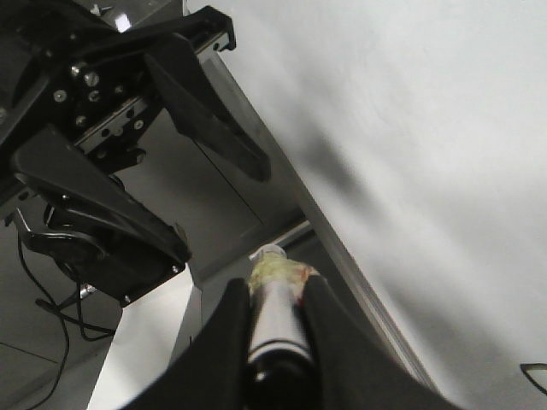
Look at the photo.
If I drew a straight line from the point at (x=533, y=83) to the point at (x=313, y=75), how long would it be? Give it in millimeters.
About 189 millimeters apart.
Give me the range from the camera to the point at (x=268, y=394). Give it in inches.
Close to 2.9 inches.
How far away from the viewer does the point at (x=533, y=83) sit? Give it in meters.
0.165 meters from the camera.
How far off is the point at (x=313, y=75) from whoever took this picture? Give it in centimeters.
It's about 33.2 centimeters away.
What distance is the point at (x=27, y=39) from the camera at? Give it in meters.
Its depth is about 0.172 meters.
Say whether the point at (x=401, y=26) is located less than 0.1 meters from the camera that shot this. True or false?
false
